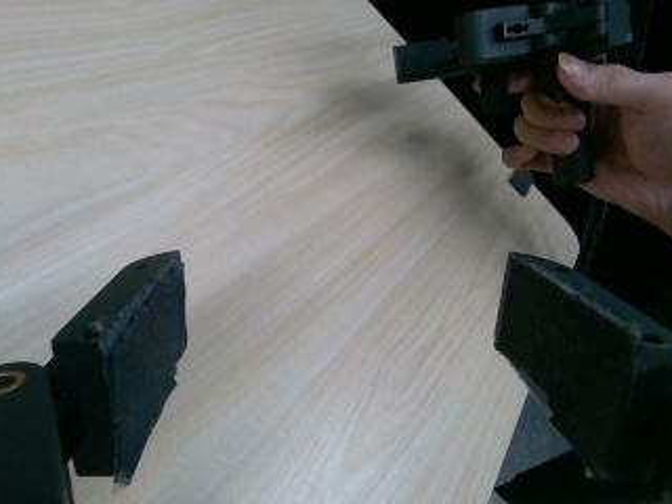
what is distance between the point at x=311, y=223 and the point at x=563, y=383
Use centimetres.
18.9 cm
Based on this photo, what's the distance between the point at x=97, y=49 and the point at x=435, y=353? Use centimetres.
24.7 cm
The point at x=89, y=208 is how far from the camera? Use centimetres.
18.6 cm
Checking: how far is the point at x=383, y=28 from the point at x=549, y=47? Use centimetres.
22.8 cm
Tell me which of the point at x=563, y=383 and the point at x=97, y=49 is more distant from the lens.
the point at x=97, y=49
